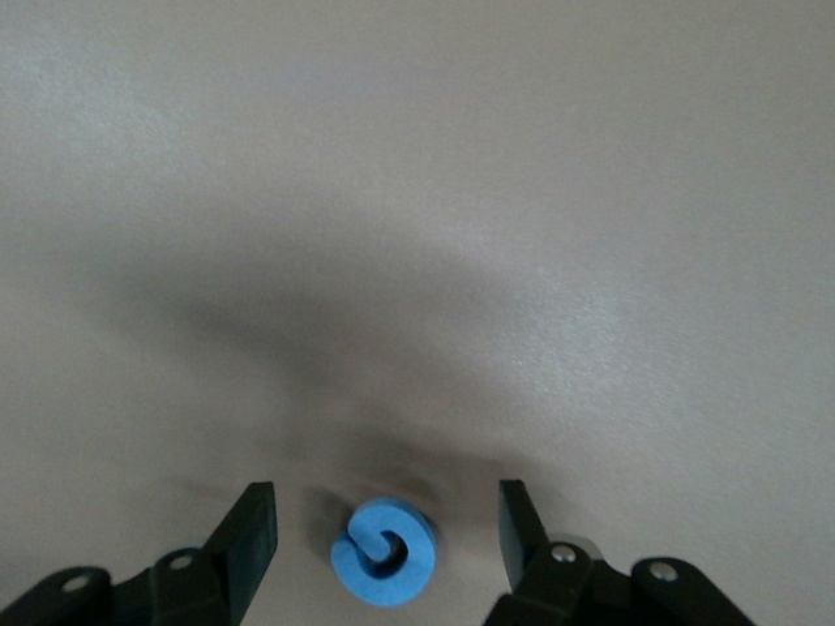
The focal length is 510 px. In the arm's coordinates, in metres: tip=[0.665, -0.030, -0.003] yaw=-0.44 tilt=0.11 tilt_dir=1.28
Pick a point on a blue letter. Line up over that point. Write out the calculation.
Blue letter: pixel (384, 552)
Spot straight below the gripper: (387, 498)
Error right in the picture ≈ -0.001 m
Error up in the picture ≈ -0.015 m
Picture right, in the arm's axes = (cos(yaw), sin(yaw)) = (cos(-0.44), sin(-0.44)) = (0.905, -0.426)
Picture up, in the arm's axes = (-sin(yaw), cos(yaw)) = (0.426, 0.905)
Move = error right × picture right + error up × picture up = -0.001 × (0.905, -0.426) + (-0.015) × (0.426, 0.905) = (-0.007, -0.013) m
New position = tip + move = (0.665, -0.030) + (-0.007, -0.013) = (0.658, -0.043) m
Length of the move = √((-0.007)² + (-0.013)²) = 0.015 m
Lined up already (within 0.02 m)? 0.015 < 0.02, so yes
